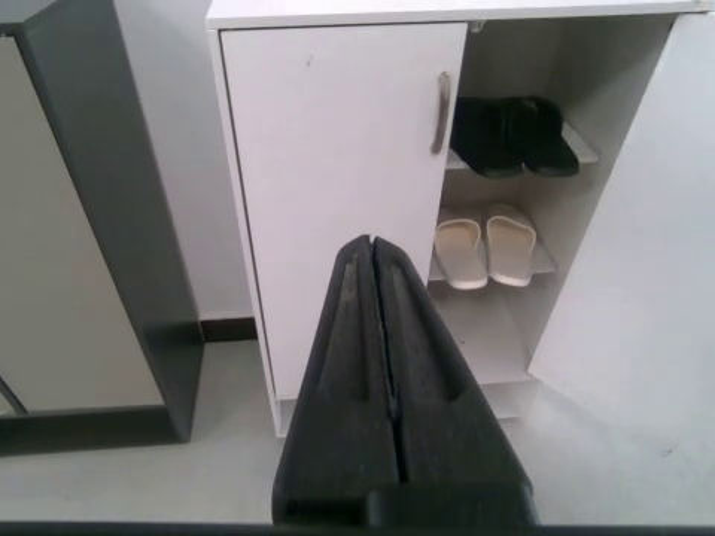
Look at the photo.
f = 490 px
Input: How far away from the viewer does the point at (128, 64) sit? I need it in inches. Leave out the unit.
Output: 21.9
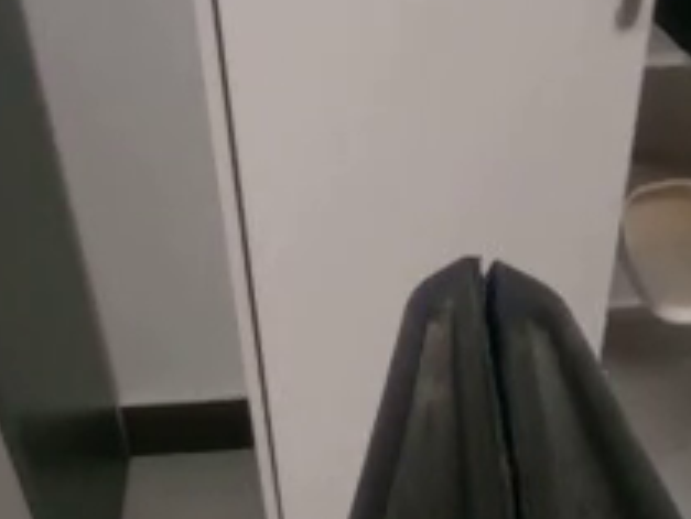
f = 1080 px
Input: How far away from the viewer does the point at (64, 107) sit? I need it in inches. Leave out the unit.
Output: 28.7
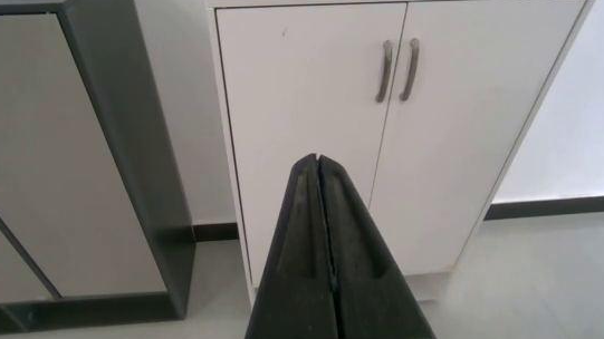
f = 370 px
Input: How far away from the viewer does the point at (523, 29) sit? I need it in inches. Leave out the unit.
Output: 16.1
